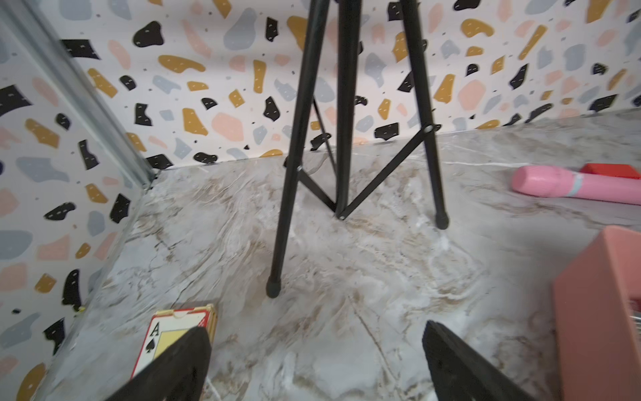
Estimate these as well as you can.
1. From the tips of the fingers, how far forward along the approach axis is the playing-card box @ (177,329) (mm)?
That'd be 92 millimeters.
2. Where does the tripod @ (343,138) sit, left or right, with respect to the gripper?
The tripod @ (343,138)? right.
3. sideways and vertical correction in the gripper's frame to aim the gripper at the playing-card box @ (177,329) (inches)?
You'd move 5.7 inches left and 4.9 inches down.
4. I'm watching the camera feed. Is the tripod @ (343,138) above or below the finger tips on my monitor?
The tripod @ (343,138) appears above the finger tips in the photo.
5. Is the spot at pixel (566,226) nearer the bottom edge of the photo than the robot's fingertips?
No.
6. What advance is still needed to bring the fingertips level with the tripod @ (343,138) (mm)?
That'd be 174 millimeters.
